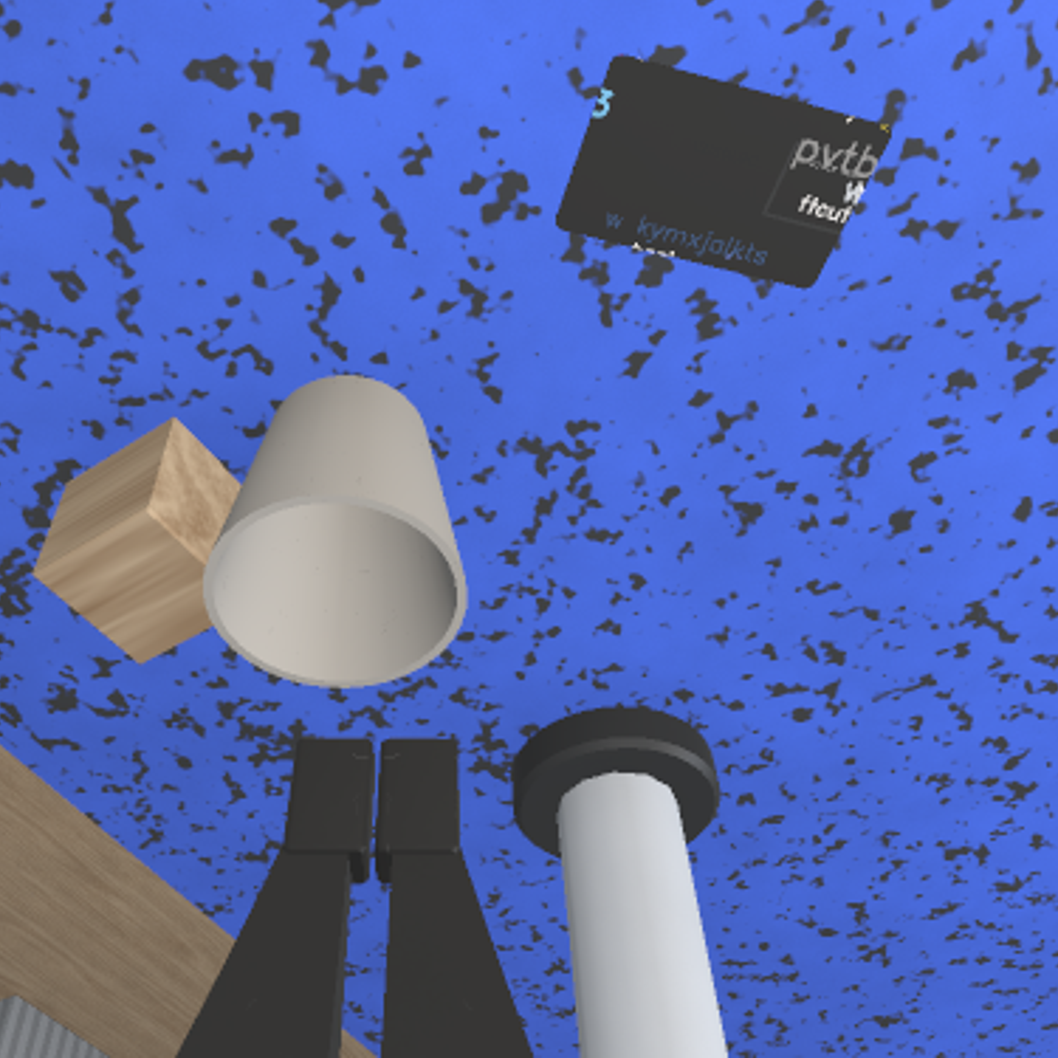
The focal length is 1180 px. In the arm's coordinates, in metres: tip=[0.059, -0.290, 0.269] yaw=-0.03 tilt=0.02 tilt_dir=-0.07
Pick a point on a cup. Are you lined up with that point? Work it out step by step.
Cup: at (339, 560)
Spot straight below the gripper: (403, 84)
Error right in the picture ≈ -0.026 m
Error up in the picture ≈ -0.152 m
Picture right, in the arm's axes = (cos(yaw), sin(yaw)) = (cos(-0.03), sin(-0.03)) = (1.000, -0.030)
Picture up, in the arm's axes = (-sin(yaw), cos(yaw)) = (0.030, 1.000)
Move = error right * picture right + error up * picture up = -0.026 * (1.000, -0.030) + (-0.152) * (0.030, 1.000) = (-0.031, -0.151) m
Target = tip + move = (0.059, -0.290) + (-0.031, -0.151) = (0.028, -0.441) m
Distance to move = sqrt((-0.031)^2 + (-0.151)^2) = 0.154 m
Lined up (within 0.02 m)? 0.154 >= 0.02, so no
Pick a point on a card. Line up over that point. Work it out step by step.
Card: at (718, 173)
Spot straight below the gripper: (403, 84)
Error right in the picture ≈ 0.092 m
Error up in the picture ≈ -0.028 m
Picture right, in the arm's axes = (cos(yaw), sin(yaw)) = (cos(-0.03), sin(-0.03)) = (1.000, -0.030)
Picture up, in the arm's axes = (-sin(yaw), cos(yaw)) = (0.030, 1.000)
Move = error right * picture right + error up * picture up = 0.092 * (1.000, -0.030) + (-0.028) * (0.030, 1.000) = (0.091, -0.031) m
Target = tip + move = (0.059, -0.290) + (0.091, -0.031) = (0.150, -0.321) m
Distance to move = sqrt(0.091^2 + (-0.031)^2) = 0.096 m
Lined up already (within 0.02 m)? 0.096 >= 0.02, so no
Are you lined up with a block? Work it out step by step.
Block: at (139, 540)
Spot straight below the gripper: (403, 84)
Error right in the picture ≈ -0.086 m
Error up in the picture ≈ -0.124 m
Picture right, in the arm's axes = (cos(yaw), sin(yaw)) = (cos(-0.03), sin(-0.03)) = (1.000, -0.030)
Picture up, in the arm's axes = (-sin(yaw), cos(yaw)) = (0.030, 1.000)
Move = error right * picture right + error up * picture up = -0.086 * (1.000, -0.030) + (-0.124) * (0.030, 1.000) = (-0.090, -0.121) m
Target = tip + move = (0.059, -0.290) + (-0.090, -0.121) = (-0.031, -0.411) m
Distance to move = sqrt((-0.090)^2 + (-0.121)^2) = 0.151 m
Lined up (within 0.02 m)? 0.151 >= 0.02, so no
